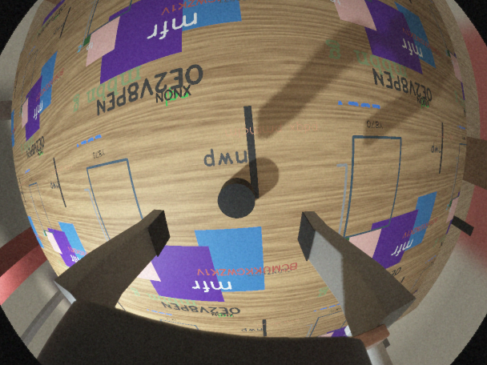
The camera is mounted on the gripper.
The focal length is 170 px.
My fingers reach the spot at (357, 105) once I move 5in right, 4in up and 3in forward.
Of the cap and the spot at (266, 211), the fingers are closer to the cap.
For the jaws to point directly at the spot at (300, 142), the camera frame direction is up.
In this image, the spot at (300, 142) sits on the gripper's right.
